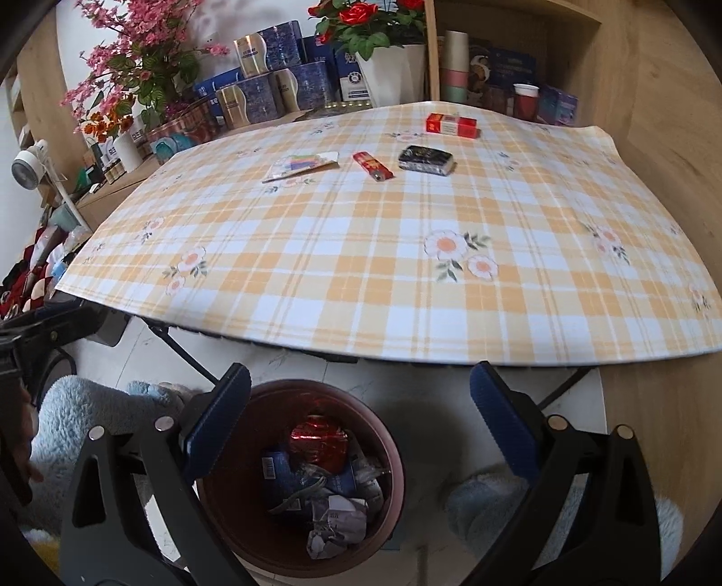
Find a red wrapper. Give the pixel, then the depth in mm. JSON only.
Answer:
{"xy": [372, 166], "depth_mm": 325}

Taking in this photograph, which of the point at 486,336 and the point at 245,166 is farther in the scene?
the point at 245,166

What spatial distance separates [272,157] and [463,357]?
1.409 ft

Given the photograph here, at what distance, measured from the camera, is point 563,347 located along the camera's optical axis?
0.514 ft

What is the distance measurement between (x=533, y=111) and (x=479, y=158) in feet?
1.253

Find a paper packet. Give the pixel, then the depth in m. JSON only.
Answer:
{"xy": [302, 164], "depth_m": 0.360}

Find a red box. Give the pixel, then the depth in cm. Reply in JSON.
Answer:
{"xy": [451, 125], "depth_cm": 39.5}

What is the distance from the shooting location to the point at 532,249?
21.9 centimetres

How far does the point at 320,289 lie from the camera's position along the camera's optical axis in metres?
0.218

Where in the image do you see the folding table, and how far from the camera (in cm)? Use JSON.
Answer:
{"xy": [361, 270], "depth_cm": 22.6}

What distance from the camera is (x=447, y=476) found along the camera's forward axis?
487 mm

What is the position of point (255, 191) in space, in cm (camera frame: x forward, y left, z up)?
(34.3, 14.4, 13.3)

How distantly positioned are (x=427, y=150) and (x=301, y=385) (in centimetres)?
34.4

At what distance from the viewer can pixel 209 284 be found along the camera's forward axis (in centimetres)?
23.9

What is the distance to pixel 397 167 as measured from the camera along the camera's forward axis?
0.336 m

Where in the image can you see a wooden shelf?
(575, 56)

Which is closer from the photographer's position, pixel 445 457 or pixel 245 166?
pixel 245 166

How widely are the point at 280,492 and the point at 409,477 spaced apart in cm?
29.8

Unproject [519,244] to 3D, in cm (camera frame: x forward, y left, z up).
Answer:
(22.5, -14.5, 4.2)

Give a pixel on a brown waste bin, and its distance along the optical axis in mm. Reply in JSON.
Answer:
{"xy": [392, 486], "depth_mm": 238}

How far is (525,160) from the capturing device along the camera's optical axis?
0.335 m

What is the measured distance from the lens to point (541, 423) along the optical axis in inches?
2.52

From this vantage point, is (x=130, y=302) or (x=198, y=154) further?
(x=198, y=154)
